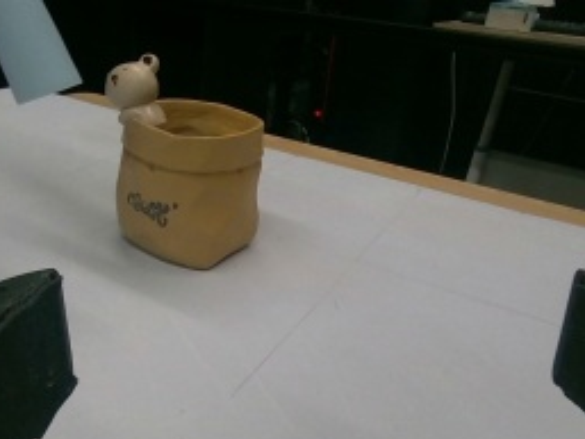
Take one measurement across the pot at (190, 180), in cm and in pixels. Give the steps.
Real span ~ 7.6 cm
Edge pixels: (121, 161), (260, 161)
Apparent span = 260 - 121 = 139 px
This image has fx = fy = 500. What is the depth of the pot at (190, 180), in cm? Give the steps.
Distance = focal length * real span / apparent span = 500 * 7.6 / 139 = 27.3 cm
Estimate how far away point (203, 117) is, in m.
0.301
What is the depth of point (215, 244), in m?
0.274
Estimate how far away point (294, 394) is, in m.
0.206
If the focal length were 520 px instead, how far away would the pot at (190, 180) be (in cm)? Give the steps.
Distance = focal length * real span / apparent span = 520 * 7.6 / 139 = 28.4 cm
